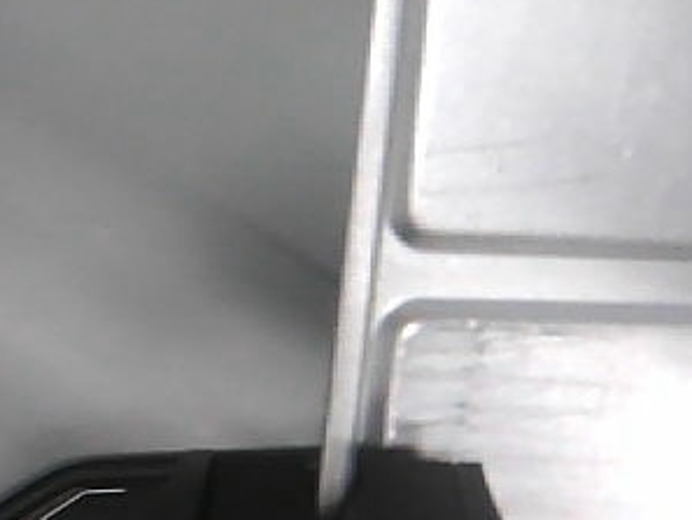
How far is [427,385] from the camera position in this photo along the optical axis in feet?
0.522

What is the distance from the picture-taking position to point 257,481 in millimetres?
118

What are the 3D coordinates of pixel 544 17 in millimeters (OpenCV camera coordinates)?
(25, -31, 150)

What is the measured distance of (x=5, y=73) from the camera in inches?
37.94

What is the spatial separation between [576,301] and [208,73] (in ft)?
2.799

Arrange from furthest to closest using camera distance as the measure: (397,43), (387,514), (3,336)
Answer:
(3,336) → (397,43) → (387,514)

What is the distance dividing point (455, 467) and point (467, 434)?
4.0 centimetres

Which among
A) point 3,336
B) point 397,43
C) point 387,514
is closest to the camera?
point 387,514

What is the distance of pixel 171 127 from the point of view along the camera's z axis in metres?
0.963

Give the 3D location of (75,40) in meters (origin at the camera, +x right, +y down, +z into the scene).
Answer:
(-0.228, -0.184, 0.970)

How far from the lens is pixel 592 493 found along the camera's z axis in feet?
0.556

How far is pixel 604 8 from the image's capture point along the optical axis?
0.495ft

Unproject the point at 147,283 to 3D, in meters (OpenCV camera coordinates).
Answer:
(-0.167, 0.020, 0.968)

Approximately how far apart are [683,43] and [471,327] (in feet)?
0.152

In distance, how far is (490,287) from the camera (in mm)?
156

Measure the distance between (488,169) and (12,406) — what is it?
0.884 m

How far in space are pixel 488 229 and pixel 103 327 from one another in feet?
2.783

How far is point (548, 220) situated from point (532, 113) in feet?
0.048

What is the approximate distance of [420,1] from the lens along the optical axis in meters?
0.146

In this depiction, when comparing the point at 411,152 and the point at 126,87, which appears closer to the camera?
the point at 411,152

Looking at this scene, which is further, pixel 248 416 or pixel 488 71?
pixel 248 416

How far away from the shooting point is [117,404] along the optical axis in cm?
97.4

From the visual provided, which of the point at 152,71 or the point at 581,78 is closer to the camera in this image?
the point at 581,78
